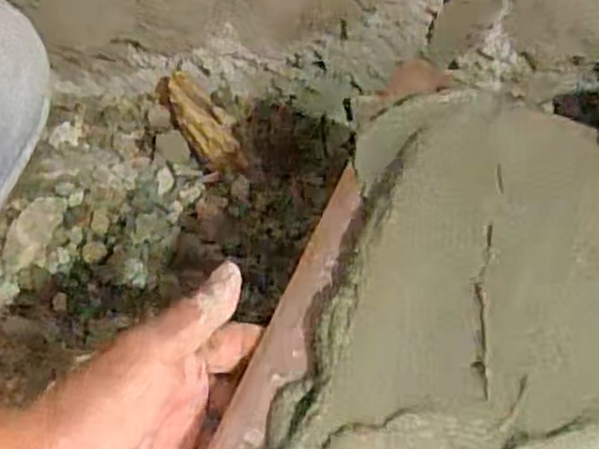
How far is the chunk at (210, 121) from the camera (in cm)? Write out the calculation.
Opposite edges: (173, 71), (240, 170)
True size ≈ 11.2 cm
Size in pixels = √((240 - 173)² + (170 - 71)²) = 120 px
Focal length ≈ 740 px
Depth = focal length · true size / size in pixels = 740 · 11.2 / 120 = 69.1 cm
